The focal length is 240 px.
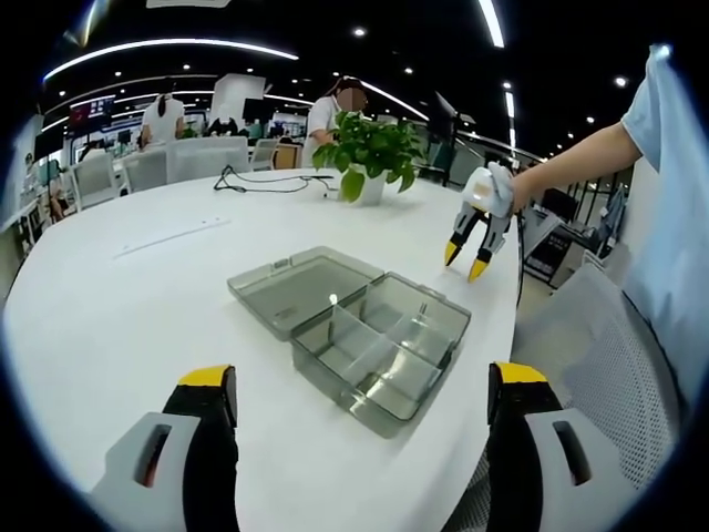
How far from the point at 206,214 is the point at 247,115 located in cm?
359.2

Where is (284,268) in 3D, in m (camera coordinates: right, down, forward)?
(-0.099, 0.006, 0.295)

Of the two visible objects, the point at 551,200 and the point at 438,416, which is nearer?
the point at 438,416

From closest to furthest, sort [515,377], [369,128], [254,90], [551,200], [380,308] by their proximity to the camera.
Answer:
[515,377], [380,308], [369,128], [551,200], [254,90]

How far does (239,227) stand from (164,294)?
0.787ft

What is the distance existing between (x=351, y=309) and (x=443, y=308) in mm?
107

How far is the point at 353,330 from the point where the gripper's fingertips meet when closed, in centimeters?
9.5

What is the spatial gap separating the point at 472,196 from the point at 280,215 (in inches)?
16.72

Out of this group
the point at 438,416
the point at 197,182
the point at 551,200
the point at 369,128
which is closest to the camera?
the point at 438,416

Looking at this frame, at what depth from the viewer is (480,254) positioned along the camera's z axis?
0.357 m

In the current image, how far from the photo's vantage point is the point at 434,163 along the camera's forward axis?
1856 millimetres

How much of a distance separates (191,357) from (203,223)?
364mm

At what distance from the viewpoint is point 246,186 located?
0.741 metres

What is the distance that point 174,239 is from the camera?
35.0cm

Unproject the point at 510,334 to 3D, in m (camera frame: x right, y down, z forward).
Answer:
(0.226, 0.105, 0.288)

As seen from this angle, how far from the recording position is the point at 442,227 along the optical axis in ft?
2.248

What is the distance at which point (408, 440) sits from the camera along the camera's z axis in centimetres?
14.9

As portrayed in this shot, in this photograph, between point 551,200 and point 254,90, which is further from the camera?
point 254,90

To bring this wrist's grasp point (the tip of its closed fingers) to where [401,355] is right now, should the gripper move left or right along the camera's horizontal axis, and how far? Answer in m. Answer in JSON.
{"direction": "right", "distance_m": 0.041}

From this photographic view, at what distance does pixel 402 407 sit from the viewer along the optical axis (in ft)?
0.584

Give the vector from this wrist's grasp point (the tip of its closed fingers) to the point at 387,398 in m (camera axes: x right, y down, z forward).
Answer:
(0.021, 0.062, 0.069)

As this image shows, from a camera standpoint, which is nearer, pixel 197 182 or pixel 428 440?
pixel 428 440

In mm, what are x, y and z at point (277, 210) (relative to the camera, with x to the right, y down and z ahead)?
(-214, -141, 570)

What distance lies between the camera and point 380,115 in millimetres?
4847

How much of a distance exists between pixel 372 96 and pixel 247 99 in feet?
10.362

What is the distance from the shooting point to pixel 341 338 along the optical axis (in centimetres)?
23.1

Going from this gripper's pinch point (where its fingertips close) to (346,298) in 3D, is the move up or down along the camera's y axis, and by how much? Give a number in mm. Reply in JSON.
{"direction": "up", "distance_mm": 23}
